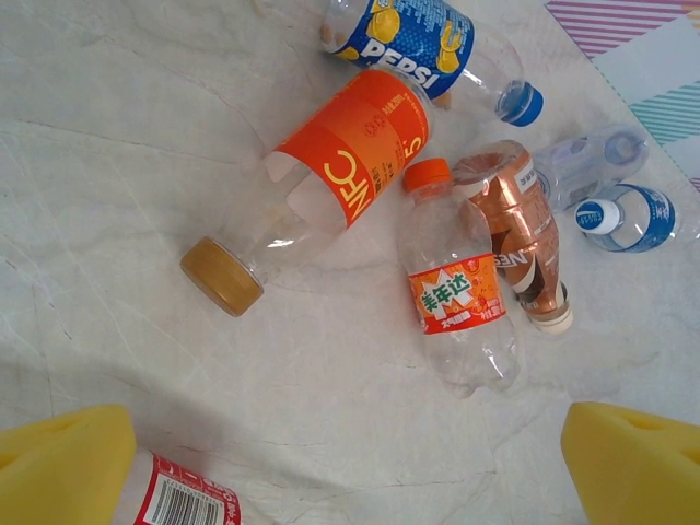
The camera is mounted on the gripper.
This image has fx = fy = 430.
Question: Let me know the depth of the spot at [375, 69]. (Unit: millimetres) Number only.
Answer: 241

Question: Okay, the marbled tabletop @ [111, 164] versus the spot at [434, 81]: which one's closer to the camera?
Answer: marbled tabletop @ [111, 164]

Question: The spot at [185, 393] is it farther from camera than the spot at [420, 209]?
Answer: No

